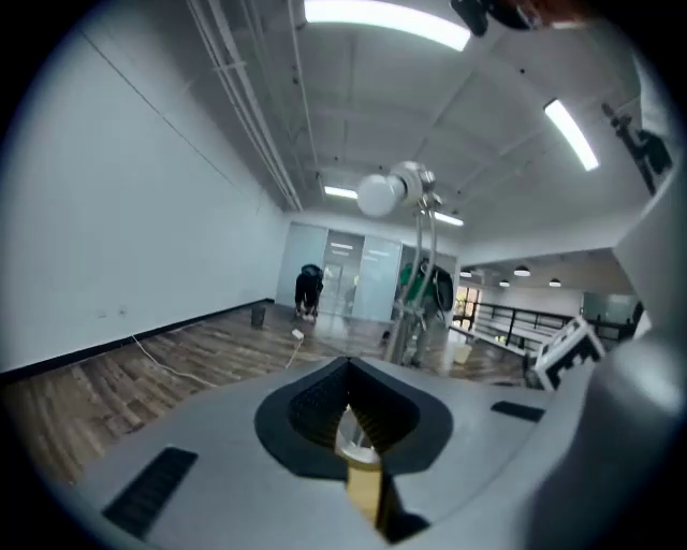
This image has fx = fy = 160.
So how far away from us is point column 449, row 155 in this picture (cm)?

About 250.8 cm

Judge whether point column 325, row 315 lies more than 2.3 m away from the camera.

Yes

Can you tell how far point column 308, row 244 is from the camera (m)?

About 4.479 m

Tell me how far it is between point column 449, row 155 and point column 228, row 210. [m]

About 4.233 m

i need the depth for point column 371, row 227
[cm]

About 458.3 cm

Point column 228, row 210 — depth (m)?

About 2.146 m

